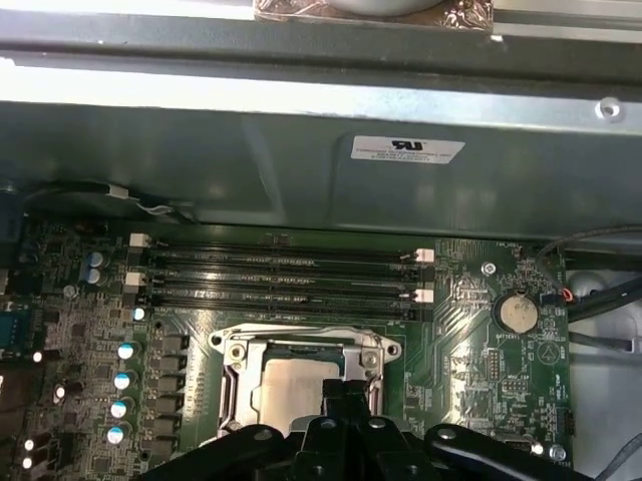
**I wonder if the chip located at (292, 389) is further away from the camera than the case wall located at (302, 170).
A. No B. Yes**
B

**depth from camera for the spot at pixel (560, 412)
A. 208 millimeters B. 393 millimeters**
A

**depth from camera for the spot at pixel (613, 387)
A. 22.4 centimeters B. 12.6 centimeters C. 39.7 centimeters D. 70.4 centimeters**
A

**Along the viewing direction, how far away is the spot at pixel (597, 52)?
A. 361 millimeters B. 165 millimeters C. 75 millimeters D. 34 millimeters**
C

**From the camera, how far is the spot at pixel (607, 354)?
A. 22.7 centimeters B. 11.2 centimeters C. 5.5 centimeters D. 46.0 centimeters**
A

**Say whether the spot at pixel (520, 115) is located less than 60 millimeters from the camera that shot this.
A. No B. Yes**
A

